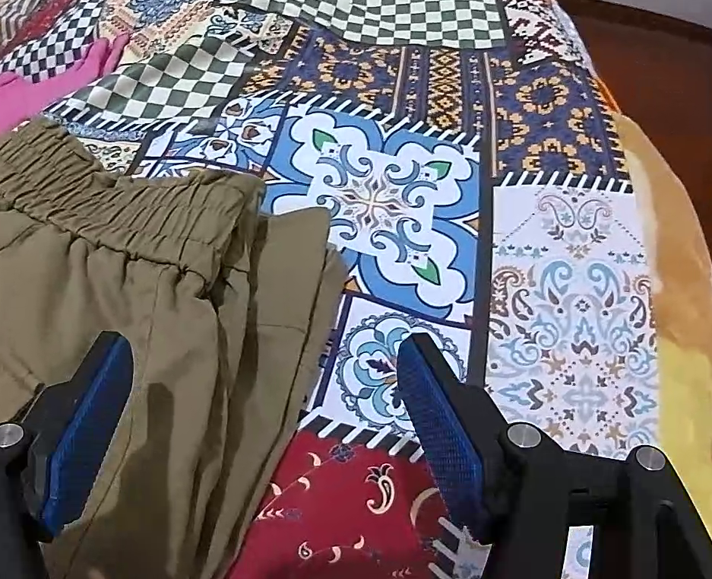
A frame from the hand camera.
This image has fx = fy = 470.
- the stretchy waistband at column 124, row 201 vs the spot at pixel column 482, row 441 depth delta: 10.2 centimetres
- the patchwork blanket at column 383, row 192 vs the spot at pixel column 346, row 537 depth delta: 11.4 centimetres
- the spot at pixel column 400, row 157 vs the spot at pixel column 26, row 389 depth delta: 14.8 centimetres
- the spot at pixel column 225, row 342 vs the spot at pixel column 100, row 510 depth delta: 4.7 centimetres
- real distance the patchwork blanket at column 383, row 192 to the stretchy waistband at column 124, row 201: 14.8 centimetres
